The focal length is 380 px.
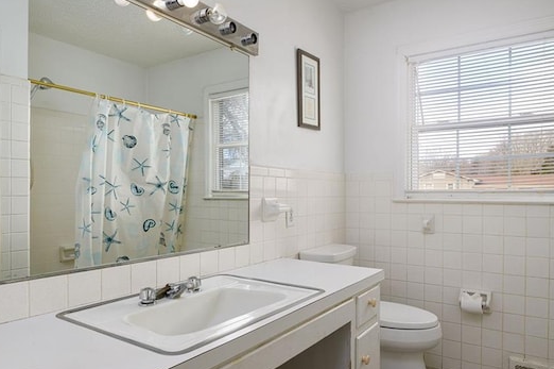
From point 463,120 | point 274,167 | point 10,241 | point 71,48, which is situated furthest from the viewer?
point 463,120

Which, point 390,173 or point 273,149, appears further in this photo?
point 390,173

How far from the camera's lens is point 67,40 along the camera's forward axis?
50.1 inches

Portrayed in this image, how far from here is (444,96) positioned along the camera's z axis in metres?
2.67

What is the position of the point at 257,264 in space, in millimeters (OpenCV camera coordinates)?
(-104, 421, 2013)

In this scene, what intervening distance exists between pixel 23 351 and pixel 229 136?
1257 mm

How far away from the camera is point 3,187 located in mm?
1088

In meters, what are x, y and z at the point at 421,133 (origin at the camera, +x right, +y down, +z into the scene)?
(1.02, -0.36, 2.75)

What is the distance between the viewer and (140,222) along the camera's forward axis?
149 centimetres

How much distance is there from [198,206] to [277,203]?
51 centimetres

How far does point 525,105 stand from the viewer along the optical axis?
2392mm

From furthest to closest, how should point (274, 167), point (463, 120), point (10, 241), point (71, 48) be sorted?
point (463, 120) → point (274, 167) → point (71, 48) → point (10, 241)

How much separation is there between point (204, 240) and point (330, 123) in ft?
4.82

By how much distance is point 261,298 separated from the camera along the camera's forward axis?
57.3 inches

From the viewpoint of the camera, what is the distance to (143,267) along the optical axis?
1.45 metres

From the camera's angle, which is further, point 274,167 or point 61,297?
point 274,167

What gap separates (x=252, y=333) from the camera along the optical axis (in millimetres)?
1019

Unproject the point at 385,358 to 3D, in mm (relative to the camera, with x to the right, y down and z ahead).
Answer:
(633, 1014, 2204)

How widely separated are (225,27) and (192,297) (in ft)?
3.95

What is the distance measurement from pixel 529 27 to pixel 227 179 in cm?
203

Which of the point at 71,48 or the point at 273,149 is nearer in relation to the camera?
the point at 71,48

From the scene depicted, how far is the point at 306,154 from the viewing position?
2.49m

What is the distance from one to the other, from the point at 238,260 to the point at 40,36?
1.21 m
